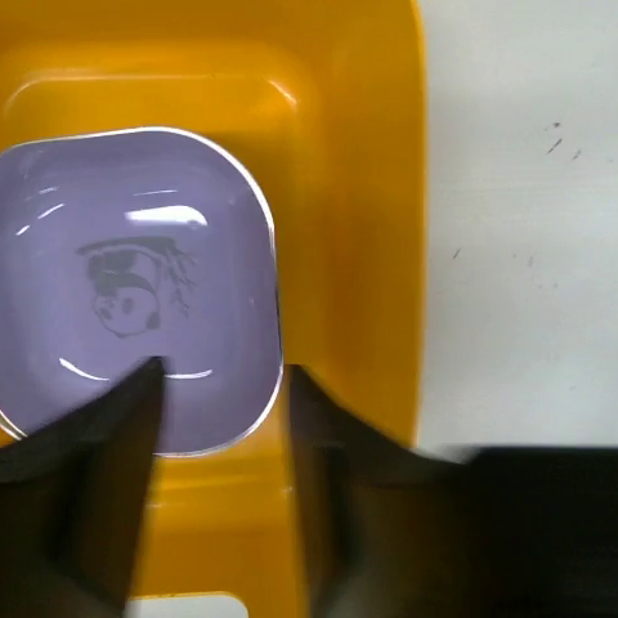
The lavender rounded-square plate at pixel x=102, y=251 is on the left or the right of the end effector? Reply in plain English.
Left!
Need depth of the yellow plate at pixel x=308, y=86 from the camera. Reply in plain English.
Roughly 10.2 inches.
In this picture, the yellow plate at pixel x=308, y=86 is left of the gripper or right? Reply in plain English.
Right, as far as I can tell.
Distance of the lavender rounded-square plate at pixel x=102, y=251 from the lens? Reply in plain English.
About 10.0 inches.
